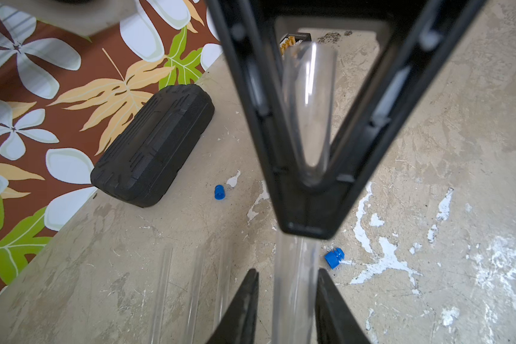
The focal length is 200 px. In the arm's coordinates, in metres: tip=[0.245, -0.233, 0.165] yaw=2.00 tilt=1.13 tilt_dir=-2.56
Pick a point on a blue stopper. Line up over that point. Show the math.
Blue stopper: at (334, 256)
Where the gripper would land: (331, 306)
Gap right in the picture ≈ 0.011 m
Gap up in the picture ≈ 0.042 m
Picture right, in the arm's axes = (cos(yaw), sin(yaw)) = (cos(2.00), sin(2.00)) = (-0.416, 0.909)
Picture up, in the arm's axes = (-sin(yaw), cos(yaw)) = (-0.909, -0.416)
Move = gap right × picture right + gap up × picture up = 0.011 × (-0.416, 0.909) + 0.042 × (-0.909, -0.416) = (-0.043, -0.007) m
Goal = tip + move = (0.245, -0.233) + (-0.043, -0.007) = (0.202, -0.240) m
Distance to move = √((-0.043)² + (-0.007)²) = 0.044 m
Lined up to begin with (within 0.02 m)? 0.044 ≥ 0.02, so no
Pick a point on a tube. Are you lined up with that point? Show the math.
Tube: at (165, 257)
Where the gripper would land: (331, 306)
Gap right in the picture ≈ -0.240 m
Gap up in the picture ≈ 0.062 m
Picture right, in the arm's axes = (cos(yaw), sin(yaw)) = (cos(2.00), sin(2.00)) = (-0.416, 0.909)
Picture up, in the arm's axes = (-sin(yaw), cos(yaw)) = (-0.909, -0.416)
Move = gap right × picture right + gap up × picture up = -0.240 × (-0.416, 0.909) + 0.062 × (-0.909, -0.416) = (0.043, -0.244) m
Goal = tip + move = (0.245, -0.233) + (0.043, -0.244) = (0.288, -0.477) m
Distance to move = √(0.043² + (-0.244)²) = 0.248 m
Lined up (within 0.02 m)? 0.248 ≥ 0.02, so no
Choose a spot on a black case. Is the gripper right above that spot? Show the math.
Black case: at (134, 172)
Where the gripper would land: (331, 306)
Gap right in the picture ≈ -0.286 m
Gap up in the picture ≈ 0.173 m
Picture right, in the arm's axes = (cos(yaw), sin(yaw)) = (cos(2.00), sin(2.00)) = (-0.416, 0.909)
Picture up, in the arm's axes = (-sin(yaw), cos(yaw)) = (-0.909, -0.416)
Move = gap right × picture right + gap up × picture up = -0.286 × (-0.416, 0.909) + 0.173 × (-0.909, -0.416) = (-0.038, -0.332) m
Goal = tip + move = (0.245, -0.233) + (-0.038, -0.332) = (0.207, -0.565) m
Distance to move = √((-0.038)² + (-0.332)²) = 0.334 m
Lined up (within 0.02 m)? 0.334 ≥ 0.02, so no
